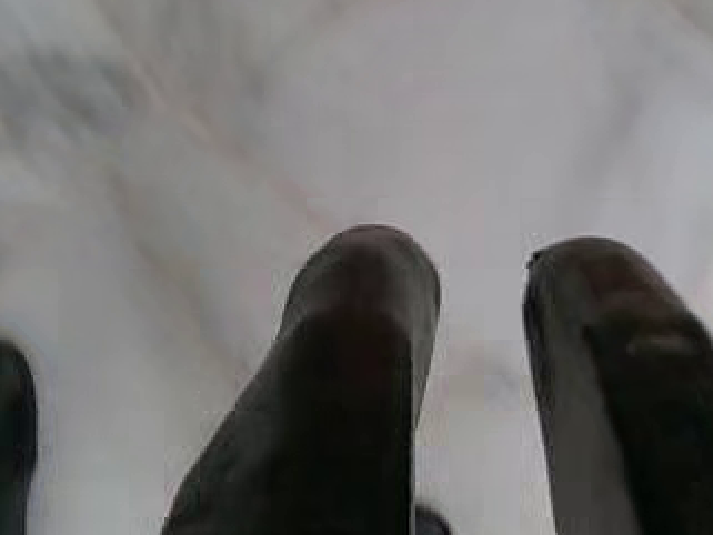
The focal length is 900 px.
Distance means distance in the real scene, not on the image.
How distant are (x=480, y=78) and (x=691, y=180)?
0.169m

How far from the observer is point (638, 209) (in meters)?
0.629

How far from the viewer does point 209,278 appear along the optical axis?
641 mm

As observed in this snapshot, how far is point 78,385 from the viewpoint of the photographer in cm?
64.3

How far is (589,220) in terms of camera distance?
630mm

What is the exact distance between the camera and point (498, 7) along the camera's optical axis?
0.640 meters

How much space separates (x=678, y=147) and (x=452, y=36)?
18.3 centimetres

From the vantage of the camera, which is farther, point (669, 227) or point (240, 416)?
point (669, 227)

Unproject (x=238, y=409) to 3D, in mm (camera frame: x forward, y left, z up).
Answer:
(74, 9, -11)

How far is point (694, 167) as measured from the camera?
0.629 meters

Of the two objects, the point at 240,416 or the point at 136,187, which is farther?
the point at 136,187

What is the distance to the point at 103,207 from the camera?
648 mm

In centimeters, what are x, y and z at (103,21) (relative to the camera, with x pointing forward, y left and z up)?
(65.6, 18.4, 18.0)

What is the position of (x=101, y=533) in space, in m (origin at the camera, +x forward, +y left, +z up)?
(0.636, 0.175, -0.182)

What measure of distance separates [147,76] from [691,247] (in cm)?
41.0

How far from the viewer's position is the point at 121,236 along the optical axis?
25.45 inches

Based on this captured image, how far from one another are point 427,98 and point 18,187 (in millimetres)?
299

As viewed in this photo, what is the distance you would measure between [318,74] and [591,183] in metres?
0.211

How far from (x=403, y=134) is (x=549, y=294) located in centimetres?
56.2

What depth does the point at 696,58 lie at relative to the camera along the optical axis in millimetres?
633
